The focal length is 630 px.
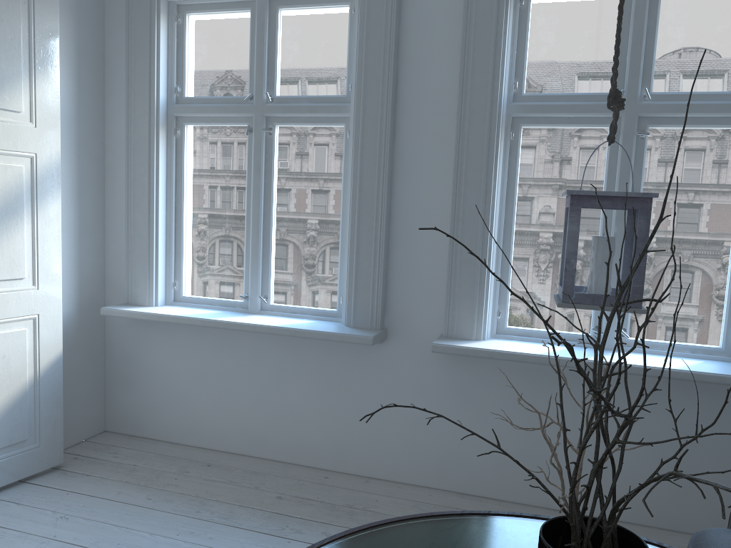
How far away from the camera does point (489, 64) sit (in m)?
2.71

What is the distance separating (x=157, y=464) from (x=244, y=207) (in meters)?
1.37

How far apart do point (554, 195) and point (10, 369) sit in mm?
2519

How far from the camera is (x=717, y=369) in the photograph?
2485mm

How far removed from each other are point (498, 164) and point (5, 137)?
2.11 metres

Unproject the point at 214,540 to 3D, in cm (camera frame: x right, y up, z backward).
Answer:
(-59, -100, -247)

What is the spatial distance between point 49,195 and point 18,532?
143cm

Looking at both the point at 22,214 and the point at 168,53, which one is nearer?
the point at 22,214

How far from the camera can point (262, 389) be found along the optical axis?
3262mm

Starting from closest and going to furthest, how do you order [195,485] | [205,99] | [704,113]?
1. [704,113]
2. [195,485]
3. [205,99]

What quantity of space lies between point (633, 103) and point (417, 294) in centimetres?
123

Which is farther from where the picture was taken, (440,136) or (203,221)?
(203,221)

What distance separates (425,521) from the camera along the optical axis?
1.67 m

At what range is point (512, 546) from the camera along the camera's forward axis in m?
1.56

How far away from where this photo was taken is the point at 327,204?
10.3 feet

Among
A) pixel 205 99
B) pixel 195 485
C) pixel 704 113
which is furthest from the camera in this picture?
pixel 205 99

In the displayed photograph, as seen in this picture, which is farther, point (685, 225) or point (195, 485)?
point (195, 485)

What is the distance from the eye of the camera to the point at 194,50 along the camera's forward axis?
3276 millimetres

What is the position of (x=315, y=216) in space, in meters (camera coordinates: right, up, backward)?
(-0.25, 0.35, -3.17)

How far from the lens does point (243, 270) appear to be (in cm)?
332

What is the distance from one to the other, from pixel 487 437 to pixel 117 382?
204 cm

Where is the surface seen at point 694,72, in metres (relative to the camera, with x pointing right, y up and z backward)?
(1.35, 0.88, -2.60)

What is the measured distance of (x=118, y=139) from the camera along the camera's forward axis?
3.37m
